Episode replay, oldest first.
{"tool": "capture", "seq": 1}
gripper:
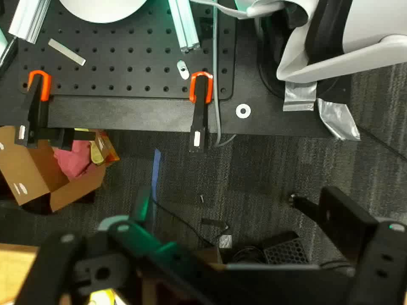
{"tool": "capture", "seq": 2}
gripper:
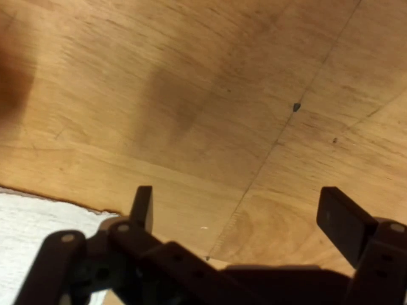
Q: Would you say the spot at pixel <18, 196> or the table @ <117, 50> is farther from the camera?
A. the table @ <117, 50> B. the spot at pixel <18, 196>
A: B
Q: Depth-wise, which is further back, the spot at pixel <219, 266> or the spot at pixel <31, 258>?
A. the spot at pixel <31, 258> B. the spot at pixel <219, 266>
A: B
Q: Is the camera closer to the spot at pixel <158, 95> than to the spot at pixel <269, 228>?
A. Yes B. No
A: A
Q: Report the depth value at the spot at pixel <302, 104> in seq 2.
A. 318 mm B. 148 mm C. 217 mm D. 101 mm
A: C
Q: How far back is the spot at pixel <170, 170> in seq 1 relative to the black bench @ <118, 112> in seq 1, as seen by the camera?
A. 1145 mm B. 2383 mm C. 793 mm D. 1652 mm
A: C
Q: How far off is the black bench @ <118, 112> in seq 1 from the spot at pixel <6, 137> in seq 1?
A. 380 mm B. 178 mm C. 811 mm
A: C
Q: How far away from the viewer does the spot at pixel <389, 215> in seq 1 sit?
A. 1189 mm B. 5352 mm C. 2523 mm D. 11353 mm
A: A
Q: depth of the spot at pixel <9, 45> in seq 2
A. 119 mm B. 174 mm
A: B
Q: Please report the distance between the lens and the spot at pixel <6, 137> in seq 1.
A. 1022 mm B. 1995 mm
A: A
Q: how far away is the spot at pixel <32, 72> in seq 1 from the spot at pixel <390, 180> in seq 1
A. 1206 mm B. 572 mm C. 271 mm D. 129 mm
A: A
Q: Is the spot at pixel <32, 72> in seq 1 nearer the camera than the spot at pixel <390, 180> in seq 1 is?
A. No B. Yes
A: B
